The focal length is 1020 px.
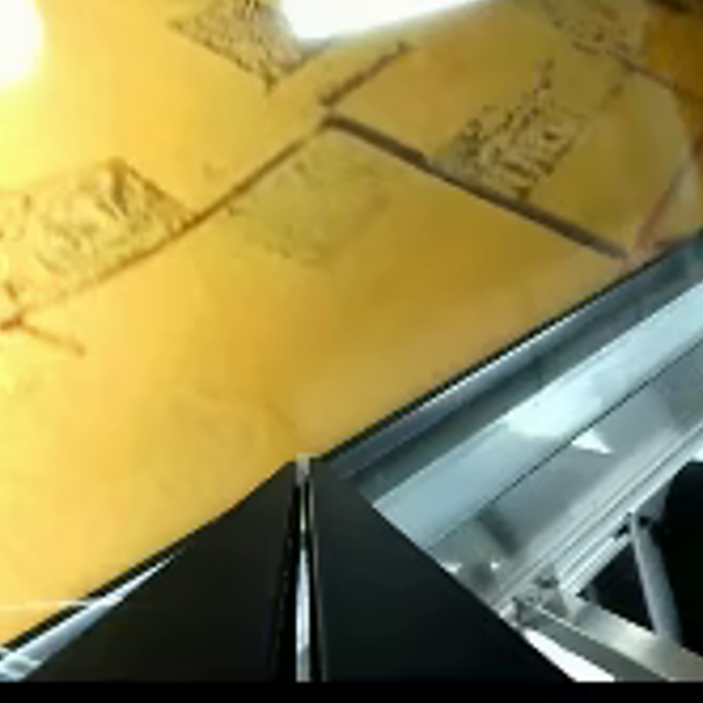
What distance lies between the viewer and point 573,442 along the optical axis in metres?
0.637

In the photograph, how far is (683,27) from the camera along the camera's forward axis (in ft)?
2.455

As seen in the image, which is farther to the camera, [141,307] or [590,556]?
[590,556]

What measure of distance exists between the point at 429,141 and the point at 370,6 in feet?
0.254

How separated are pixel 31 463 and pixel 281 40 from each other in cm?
22.8

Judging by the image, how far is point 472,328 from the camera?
1.872ft

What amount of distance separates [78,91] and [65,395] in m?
0.120

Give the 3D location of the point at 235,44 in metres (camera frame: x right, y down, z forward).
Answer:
(-0.052, -0.138, 0.452)

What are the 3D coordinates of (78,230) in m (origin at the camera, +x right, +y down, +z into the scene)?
(-0.107, -0.048, 0.396)

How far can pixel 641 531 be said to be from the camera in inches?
25.72

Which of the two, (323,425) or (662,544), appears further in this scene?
(662,544)

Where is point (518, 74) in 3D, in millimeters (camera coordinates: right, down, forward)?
(99, -164, 604)

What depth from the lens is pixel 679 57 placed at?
0.742 meters

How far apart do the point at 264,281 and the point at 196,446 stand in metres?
0.083

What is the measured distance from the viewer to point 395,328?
52.6cm

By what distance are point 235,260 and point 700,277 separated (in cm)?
43.5

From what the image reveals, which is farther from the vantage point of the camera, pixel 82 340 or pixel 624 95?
pixel 624 95

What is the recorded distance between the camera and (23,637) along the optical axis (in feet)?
1.243

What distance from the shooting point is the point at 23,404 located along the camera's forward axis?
1.235 ft

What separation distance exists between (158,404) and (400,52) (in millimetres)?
234

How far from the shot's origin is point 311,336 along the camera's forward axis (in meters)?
0.483
